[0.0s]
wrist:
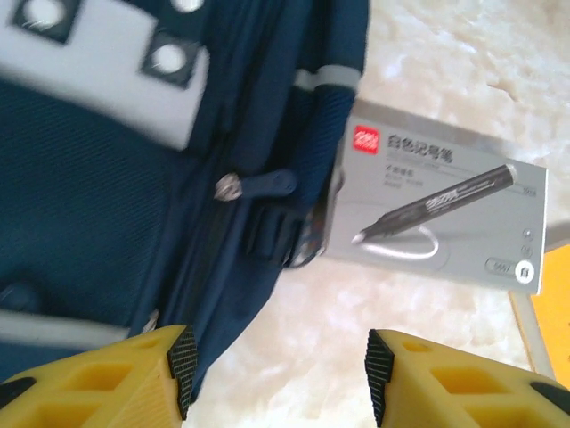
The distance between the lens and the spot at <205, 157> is 189 millimeters.
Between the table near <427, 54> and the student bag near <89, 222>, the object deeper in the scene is the table.
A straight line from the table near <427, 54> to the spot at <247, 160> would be 178 millimeters long.
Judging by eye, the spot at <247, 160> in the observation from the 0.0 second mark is 184 millimeters from the camera.
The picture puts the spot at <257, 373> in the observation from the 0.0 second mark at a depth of 213 millimeters.
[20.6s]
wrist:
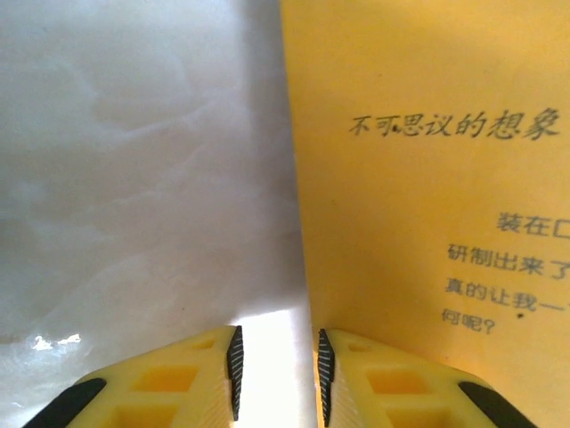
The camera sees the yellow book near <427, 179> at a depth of 66 millimeters.
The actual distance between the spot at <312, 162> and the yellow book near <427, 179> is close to 25 millimeters.
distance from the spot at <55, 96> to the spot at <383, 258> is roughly 75 millimeters
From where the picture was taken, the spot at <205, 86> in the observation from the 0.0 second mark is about 183 millimeters away.
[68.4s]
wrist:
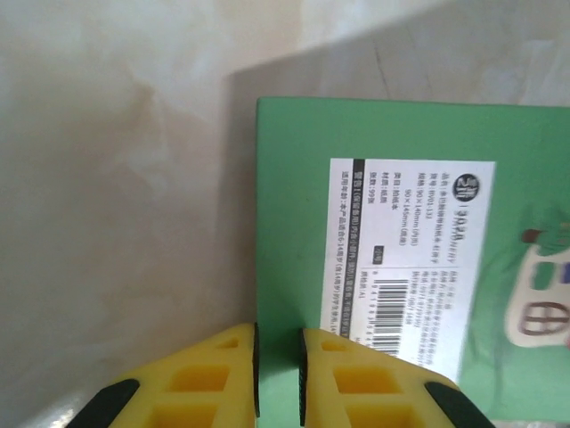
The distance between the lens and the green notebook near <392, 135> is 80 millimeters.
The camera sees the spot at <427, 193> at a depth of 83 millimeters.
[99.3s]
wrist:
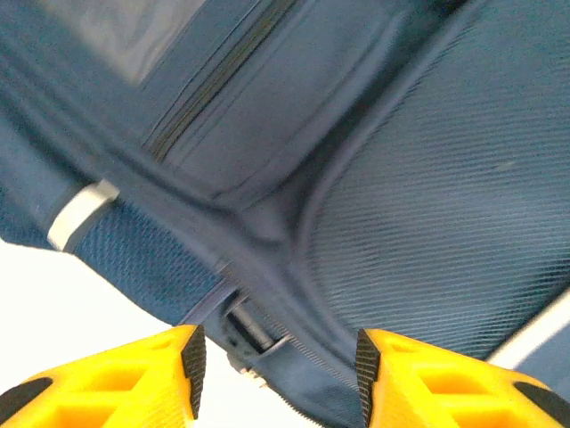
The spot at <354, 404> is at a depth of 182 millimeters.
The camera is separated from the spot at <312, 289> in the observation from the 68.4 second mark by 87 millimeters.
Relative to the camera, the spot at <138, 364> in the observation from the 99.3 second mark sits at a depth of 71 millimeters.
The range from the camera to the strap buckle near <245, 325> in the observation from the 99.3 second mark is 170 millimeters.
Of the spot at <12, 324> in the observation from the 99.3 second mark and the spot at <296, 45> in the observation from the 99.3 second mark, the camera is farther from the spot at <12, 324> in the observation from the 99.3 second mark.
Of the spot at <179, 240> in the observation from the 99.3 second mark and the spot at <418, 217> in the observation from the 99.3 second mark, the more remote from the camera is the spot at <179, 240> in the observation from the 99.3 second mark.
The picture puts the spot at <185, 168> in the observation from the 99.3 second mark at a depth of 147 millimeters.
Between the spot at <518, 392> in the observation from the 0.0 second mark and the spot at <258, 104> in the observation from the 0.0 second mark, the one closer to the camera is the spot at <518, 392> in the observation from the 0.0 second mark.
